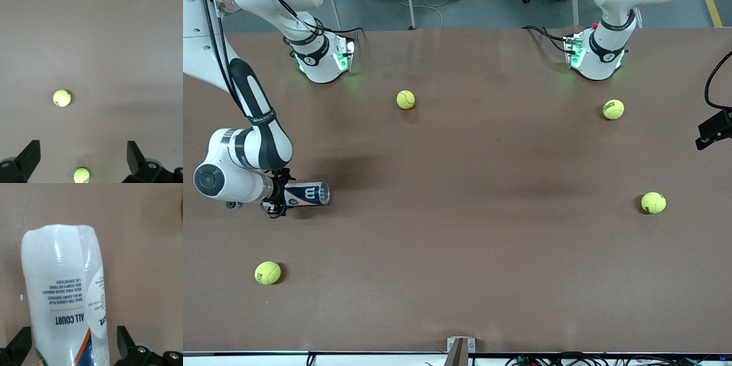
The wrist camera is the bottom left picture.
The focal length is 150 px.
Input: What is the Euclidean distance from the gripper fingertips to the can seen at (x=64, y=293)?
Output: 0.069 meters
